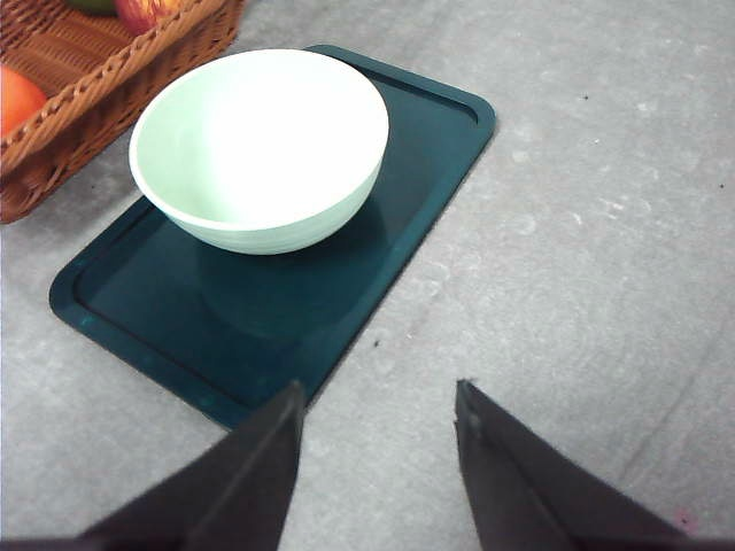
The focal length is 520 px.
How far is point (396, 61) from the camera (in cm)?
39.7
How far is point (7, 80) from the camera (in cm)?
30.0
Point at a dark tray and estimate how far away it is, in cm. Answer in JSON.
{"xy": [221, 326], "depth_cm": 27.6}
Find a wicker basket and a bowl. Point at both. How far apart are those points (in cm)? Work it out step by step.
Wicker basket: pixel (100, 74), depth ≈ 29.7 cm
Bowl: pixel (258, 149), depth ≈ 32.0 cm
Difference in the image plane ≈ 9.3 cm
Depth difference = 32.0 - 29.7 = 2.3 cm
Straight-line distance = √(difference in the image plane² + depth difference²) = √(9.3² + 2.3²) = 9.6 cm
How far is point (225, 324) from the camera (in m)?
0.28
